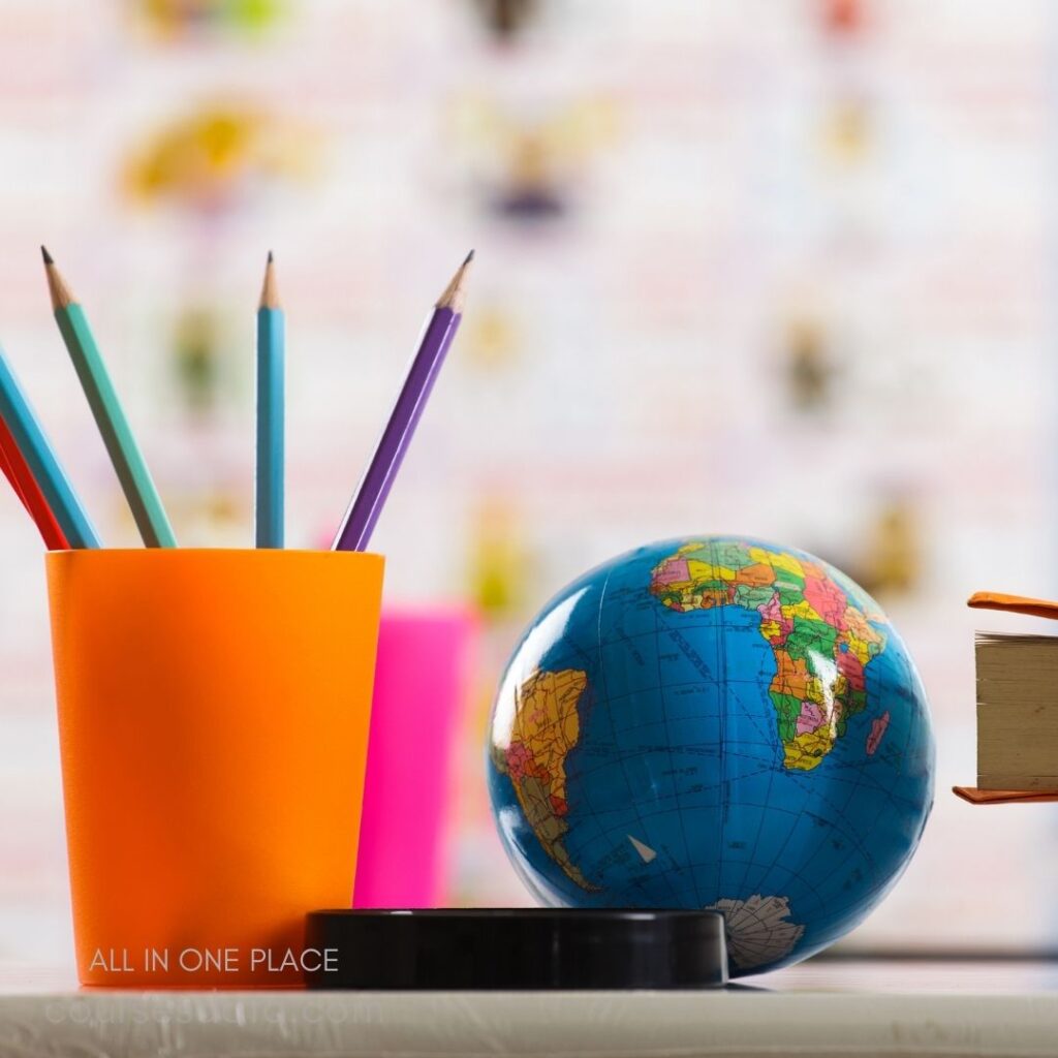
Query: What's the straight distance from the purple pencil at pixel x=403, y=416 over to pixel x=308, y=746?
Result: It's about 89 millimetres.
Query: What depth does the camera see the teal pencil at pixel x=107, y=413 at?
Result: 567 millimetres or so.
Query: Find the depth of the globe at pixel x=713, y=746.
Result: It's about 560 millimetres away.
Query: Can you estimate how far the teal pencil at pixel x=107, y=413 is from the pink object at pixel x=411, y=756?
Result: Around 128 millimetres.
